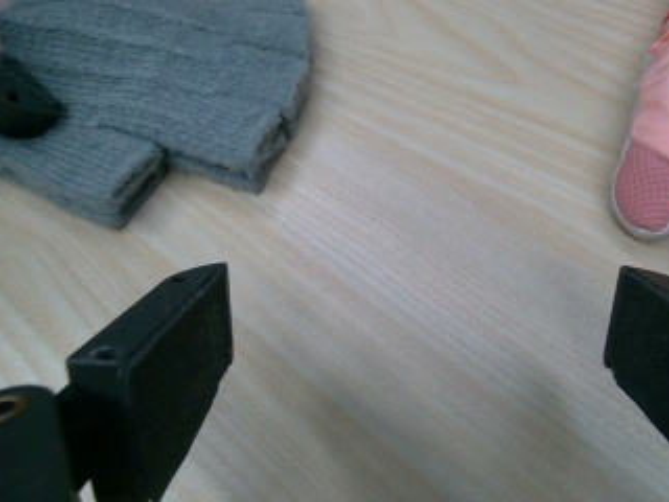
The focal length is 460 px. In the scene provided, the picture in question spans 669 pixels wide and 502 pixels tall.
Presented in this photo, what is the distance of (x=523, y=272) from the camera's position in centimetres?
13.0

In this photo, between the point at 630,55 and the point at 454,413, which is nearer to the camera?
the point at 454,413

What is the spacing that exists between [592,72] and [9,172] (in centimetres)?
21.6

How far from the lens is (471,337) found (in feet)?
0.403

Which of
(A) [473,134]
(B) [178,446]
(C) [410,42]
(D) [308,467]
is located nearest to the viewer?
(B) [178,446]

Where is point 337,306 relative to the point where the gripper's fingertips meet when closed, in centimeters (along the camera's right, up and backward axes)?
(-1.7, -0.8, -2.2)

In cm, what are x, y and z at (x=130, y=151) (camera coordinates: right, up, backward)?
(-6.6, 3.2, -15.4)

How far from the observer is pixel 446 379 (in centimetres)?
11.9

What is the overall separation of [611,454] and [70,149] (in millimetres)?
183

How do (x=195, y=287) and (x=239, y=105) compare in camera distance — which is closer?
(x=195, y=287)

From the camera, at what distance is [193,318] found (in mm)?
78

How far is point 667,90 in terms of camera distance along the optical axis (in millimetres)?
125

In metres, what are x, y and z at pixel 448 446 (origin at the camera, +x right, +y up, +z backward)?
(0.028, -0.049, -0.111)

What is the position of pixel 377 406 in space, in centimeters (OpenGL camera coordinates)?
(1.1, -4.1, -11.8)

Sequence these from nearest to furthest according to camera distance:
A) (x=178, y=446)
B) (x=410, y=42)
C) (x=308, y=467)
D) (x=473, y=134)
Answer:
(x=178, y=446) < (x=308, y=467) < (x=473, y=134) < (x=410, y=42)

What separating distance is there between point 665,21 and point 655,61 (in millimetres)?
22

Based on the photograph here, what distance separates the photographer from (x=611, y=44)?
6.69 inches

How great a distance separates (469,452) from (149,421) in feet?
0.256

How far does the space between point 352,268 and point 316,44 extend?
10.6cm

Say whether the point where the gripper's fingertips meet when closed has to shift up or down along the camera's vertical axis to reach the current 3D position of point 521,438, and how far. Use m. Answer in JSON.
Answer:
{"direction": "down", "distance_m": 0.038}

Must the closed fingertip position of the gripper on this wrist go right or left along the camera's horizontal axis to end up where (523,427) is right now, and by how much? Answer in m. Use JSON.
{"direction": "right", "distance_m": 0.029}

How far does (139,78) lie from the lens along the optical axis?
16.7 centimetres

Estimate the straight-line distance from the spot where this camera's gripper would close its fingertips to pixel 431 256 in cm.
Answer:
2.9

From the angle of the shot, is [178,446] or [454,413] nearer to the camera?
[178,446]

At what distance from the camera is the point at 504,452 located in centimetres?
10.8

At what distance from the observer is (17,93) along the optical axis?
151 millimetres

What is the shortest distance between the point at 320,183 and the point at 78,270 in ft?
0.271
